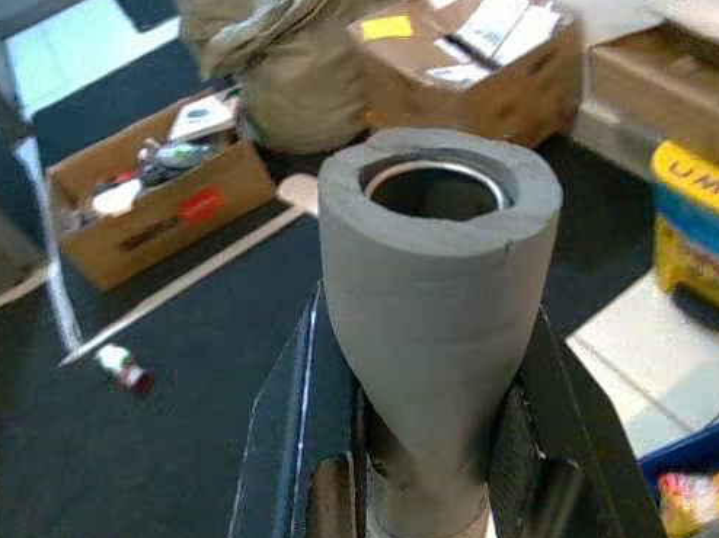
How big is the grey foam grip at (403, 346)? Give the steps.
True size ≈ 4.8 cm
Edge pixels: (376, 467), (454, 131)
Size in pixels = √((454 − 376)² + (467 − 131)²) = 345 px
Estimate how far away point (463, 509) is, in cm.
8.7
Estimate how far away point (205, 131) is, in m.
1.39
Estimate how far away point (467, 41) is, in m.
1.17
